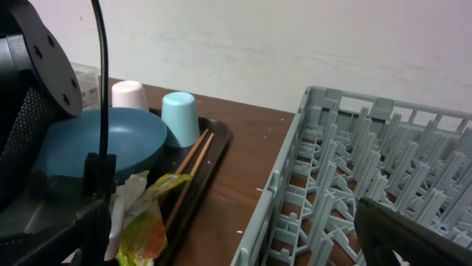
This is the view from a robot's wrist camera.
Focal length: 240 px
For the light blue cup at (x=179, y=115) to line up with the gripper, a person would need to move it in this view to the right.
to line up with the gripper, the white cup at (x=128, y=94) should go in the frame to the right.
